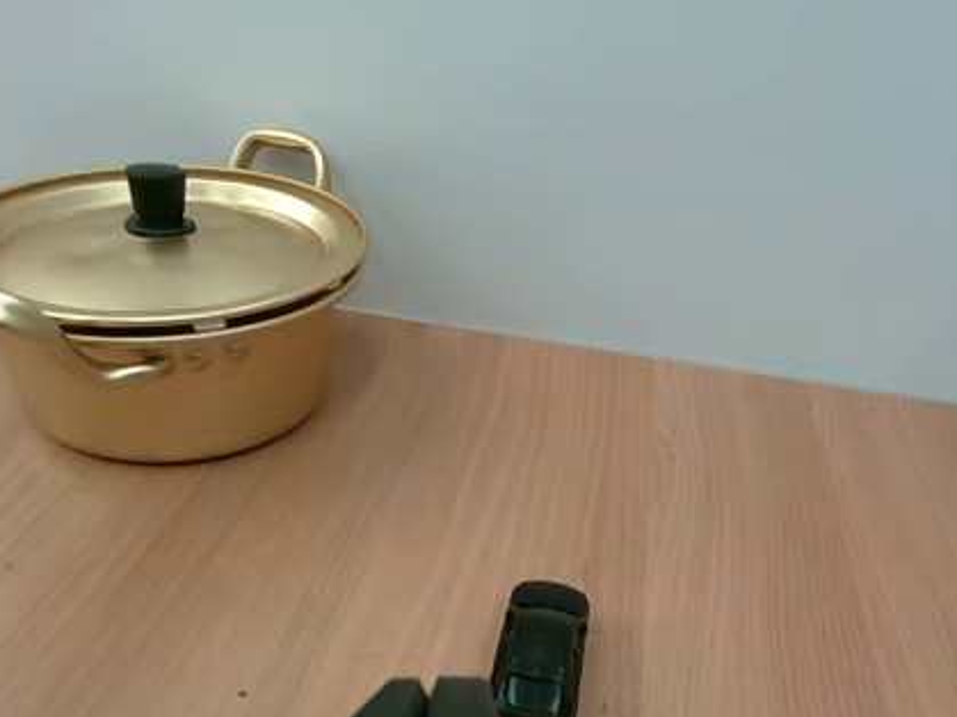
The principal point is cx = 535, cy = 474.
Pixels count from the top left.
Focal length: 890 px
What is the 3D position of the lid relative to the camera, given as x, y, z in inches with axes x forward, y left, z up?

(14.1, 5.4, 3.6)

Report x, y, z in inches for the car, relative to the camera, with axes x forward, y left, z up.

(11.3, -0.1, -1.8)

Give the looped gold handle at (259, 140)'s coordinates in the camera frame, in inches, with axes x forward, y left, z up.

(17.3, 5.4, 6.6)

